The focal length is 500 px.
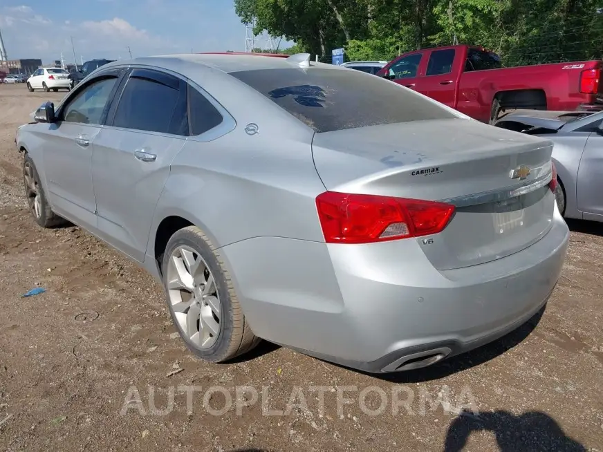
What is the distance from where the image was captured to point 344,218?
1.99 metres

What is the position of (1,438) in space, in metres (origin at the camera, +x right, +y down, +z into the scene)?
(-1.36, 0.96, 2.26)

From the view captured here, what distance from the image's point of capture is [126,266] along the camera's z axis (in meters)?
4.27

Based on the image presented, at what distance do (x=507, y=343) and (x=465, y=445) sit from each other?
3.33 feet

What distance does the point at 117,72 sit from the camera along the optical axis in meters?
3.70

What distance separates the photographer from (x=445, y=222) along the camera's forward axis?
206 cm

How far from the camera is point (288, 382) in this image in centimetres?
269

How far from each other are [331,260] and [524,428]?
1.25 m

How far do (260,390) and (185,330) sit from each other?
0.61 meters

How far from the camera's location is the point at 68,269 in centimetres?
421

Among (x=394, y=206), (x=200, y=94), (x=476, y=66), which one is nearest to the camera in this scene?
(x=394, y=206)

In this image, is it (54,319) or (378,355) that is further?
(54,319)

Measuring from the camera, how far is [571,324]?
3.30 meters

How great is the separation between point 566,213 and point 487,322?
10.4ft

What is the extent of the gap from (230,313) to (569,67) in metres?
7.46

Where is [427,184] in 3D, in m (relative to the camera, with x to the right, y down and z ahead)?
(0.51, -0.17, 2.03)

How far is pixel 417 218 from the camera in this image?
201 cm

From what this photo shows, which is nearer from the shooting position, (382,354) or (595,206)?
(382,354)

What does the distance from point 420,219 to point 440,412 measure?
1051 millimetres

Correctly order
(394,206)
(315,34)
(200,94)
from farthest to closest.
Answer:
1. (315,34)
2. (200,94)
3. (394,206)

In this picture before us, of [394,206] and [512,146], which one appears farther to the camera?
[512,146]

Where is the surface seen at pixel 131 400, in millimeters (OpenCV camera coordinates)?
(-860, 881, 2529)

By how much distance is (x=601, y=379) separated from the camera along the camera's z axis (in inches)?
106
